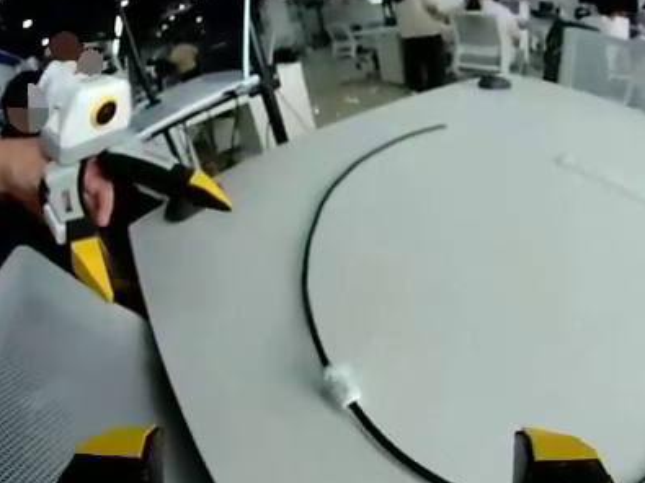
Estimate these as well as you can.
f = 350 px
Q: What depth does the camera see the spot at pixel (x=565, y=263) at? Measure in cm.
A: Approx. 27.8 centimeters
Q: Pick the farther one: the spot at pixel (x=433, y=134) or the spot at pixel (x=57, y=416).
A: The spot at pixel (x=433, y=134)
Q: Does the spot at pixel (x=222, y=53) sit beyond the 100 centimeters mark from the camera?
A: No
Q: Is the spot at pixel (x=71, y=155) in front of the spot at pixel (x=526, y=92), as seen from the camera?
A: Yes
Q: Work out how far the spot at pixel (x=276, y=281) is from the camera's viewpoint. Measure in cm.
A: Approx. 34.7 centimeters
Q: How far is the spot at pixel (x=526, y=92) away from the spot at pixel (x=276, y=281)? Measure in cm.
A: Approx. 86.1 centimeters
